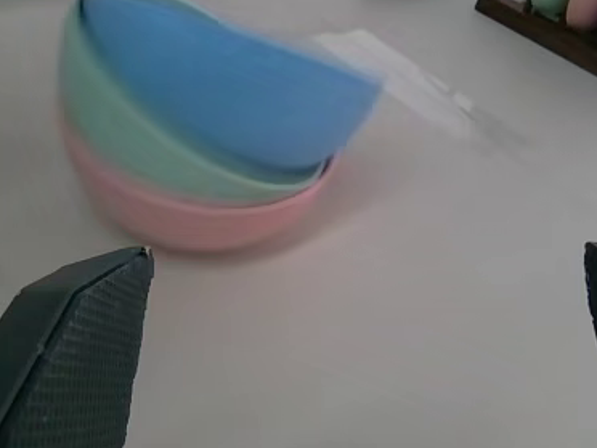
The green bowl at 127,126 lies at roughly 0.253 m from the camera.
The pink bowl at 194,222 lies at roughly 0.279 m from the camera.
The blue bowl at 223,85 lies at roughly 0.248 m from the camera.
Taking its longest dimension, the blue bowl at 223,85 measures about 0.119 m.
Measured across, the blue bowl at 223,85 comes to 0.049 m.
